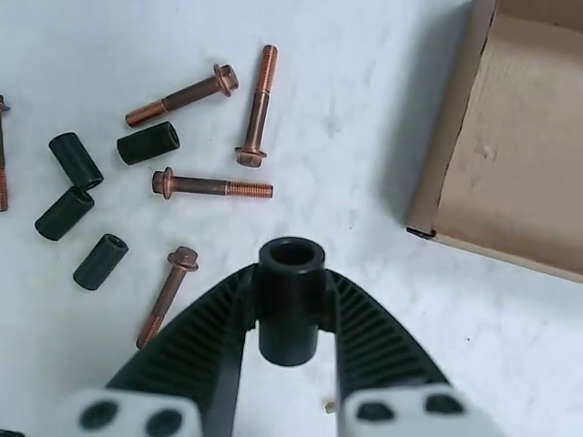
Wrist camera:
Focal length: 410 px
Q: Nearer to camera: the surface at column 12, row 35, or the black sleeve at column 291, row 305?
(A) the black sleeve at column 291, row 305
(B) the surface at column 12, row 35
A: (A) the black sleeve at column 291, row 305
